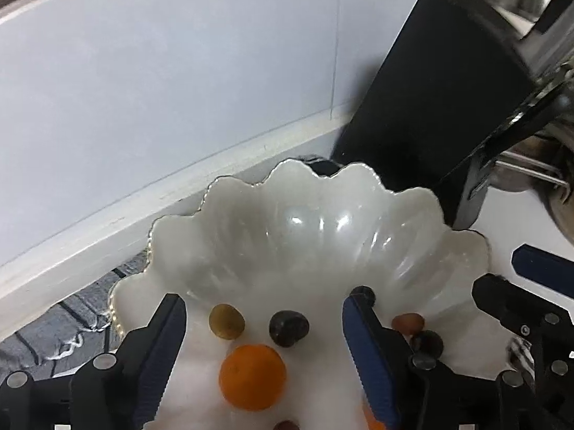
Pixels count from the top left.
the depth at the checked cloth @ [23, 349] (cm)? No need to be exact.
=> 22 centimeters
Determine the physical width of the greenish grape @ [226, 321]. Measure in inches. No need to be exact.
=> 1 inch
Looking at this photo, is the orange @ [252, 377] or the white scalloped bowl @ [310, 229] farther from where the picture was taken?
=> The white scalloped bowl
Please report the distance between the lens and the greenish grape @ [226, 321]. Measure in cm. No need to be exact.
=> 23 centimeters
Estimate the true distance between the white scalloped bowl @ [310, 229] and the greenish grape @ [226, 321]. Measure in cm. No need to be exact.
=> 11 centimeters
